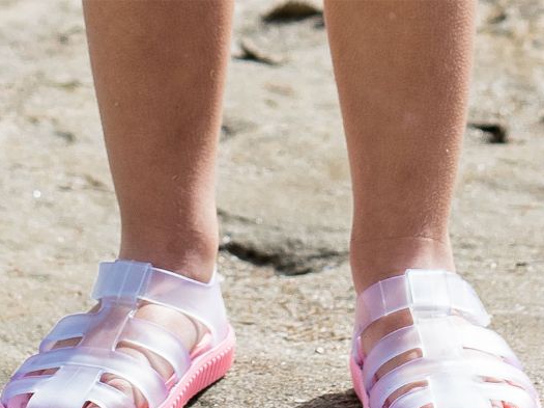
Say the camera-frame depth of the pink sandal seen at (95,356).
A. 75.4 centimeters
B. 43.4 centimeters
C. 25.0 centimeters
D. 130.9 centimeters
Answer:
A. 75.4 centimeters
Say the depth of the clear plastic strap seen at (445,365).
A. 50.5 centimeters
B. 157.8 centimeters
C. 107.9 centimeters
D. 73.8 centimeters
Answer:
D. 73.8 centimeters
